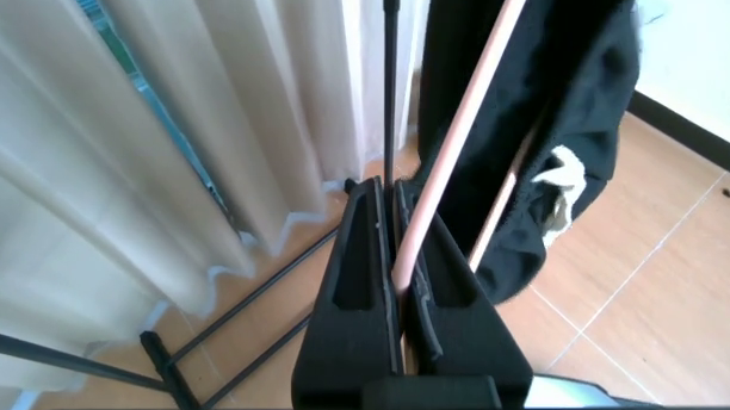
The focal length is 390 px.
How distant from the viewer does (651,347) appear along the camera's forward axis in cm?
105.3

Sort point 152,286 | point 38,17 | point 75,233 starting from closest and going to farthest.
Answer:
point 38,17, point 75,233, point 152,286

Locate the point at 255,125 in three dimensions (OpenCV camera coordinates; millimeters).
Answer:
(-259, -188, 924)

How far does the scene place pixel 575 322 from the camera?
1.098 metres

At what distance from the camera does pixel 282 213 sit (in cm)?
122.0

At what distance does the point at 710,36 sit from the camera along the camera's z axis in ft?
3.952

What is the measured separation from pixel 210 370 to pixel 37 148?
2.416ft

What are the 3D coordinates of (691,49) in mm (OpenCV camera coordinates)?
(1039, -496, 1261)

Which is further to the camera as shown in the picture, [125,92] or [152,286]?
[152,286]

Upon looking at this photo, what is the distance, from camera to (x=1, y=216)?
635 mm

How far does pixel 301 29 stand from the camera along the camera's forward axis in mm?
815

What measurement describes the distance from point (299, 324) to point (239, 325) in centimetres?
18.2

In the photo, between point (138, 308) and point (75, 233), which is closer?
point (75, 233)

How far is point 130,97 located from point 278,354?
2.514ft

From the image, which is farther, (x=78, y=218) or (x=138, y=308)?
(x=138, y=308)

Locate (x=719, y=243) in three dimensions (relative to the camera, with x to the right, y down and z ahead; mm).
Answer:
(1081, 119, 1198)

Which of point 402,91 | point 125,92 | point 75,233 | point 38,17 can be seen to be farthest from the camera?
point 402,91

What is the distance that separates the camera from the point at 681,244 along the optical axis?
47.39 inches

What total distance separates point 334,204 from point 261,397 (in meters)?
0.627

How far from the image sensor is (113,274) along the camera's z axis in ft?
2.990

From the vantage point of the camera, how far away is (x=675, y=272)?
1159 millimetres

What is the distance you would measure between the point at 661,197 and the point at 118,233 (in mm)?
1575

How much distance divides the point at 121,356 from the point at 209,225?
0.515m
